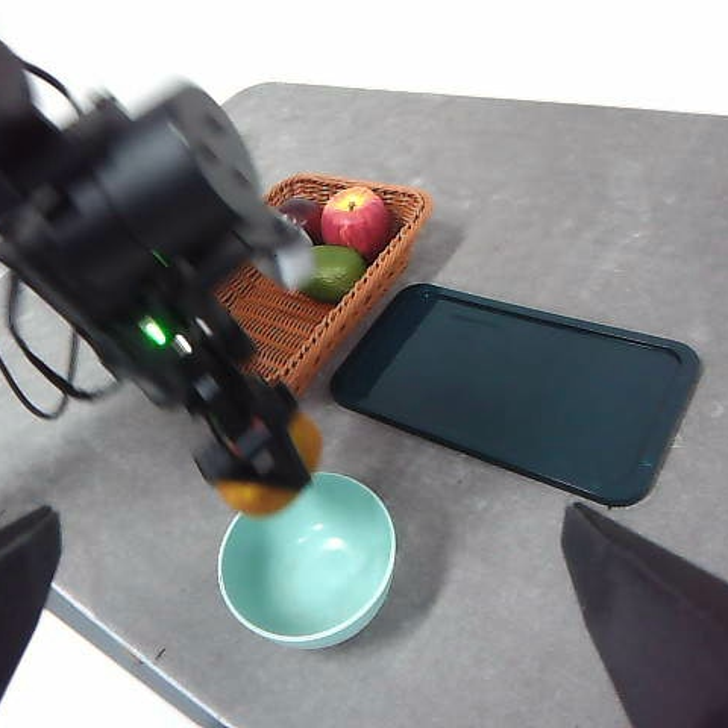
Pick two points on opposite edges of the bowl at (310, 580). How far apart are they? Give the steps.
Real size: about 11.8 cm
Edge pixels: (229, 610), (394, 524)
Size in the image = sqrt((394 - 229)^2 + (610 - 524)^2) = 186 px
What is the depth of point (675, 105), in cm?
78.0
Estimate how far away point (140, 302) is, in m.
0.326
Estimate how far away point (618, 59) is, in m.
0.781
